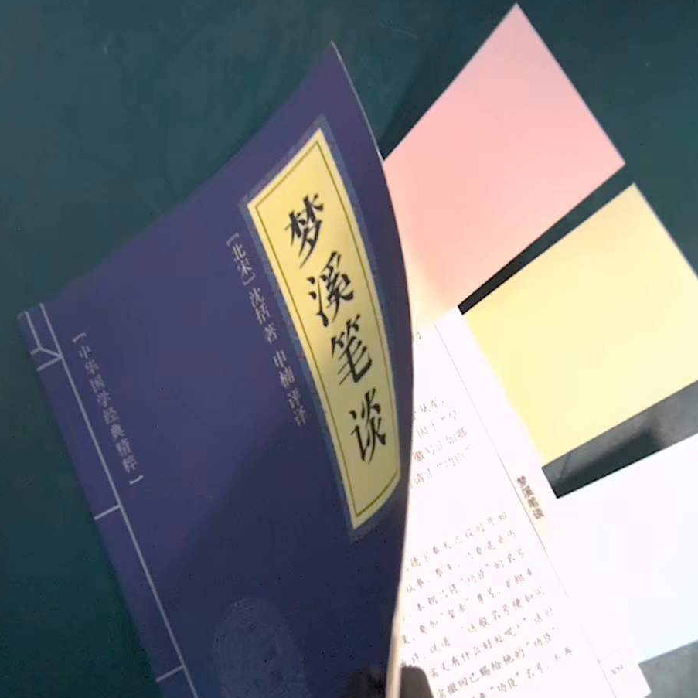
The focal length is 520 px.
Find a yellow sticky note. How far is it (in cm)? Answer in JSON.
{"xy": [603, 327], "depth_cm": 17.1}
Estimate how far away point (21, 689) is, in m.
0.157
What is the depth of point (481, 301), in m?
0.172
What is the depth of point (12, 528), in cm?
16.3
